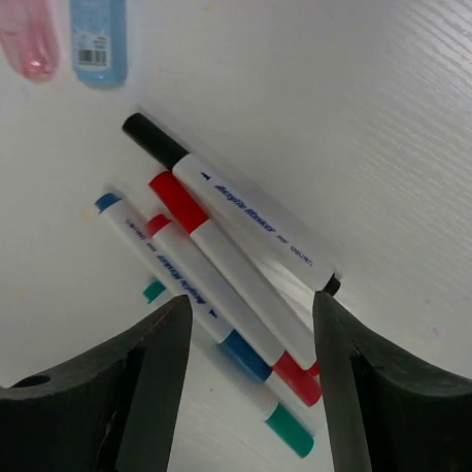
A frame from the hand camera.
Q: Is the pink highlighter within 0.048 meters of the gripper's line of approach? Answer yes or no.
A: No.
Q: Robot, how far forward along the tool axis is the pink highlighter from your fingertips?
A: 0.112 meters.
